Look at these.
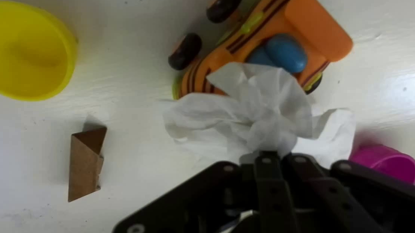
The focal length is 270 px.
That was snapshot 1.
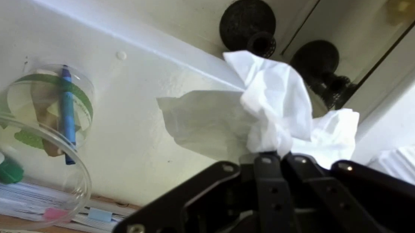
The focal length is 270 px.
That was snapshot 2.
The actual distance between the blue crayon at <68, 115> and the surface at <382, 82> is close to 26.3 cm.
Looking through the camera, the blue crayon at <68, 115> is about 22.2 cm away.
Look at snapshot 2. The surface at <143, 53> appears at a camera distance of 23.7 cm.
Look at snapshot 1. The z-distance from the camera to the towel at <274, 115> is 14.6 cm.
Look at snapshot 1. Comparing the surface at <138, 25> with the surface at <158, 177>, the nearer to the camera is the surface at <138, 25>.
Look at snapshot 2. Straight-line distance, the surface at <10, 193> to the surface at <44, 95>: 12.7 cm.
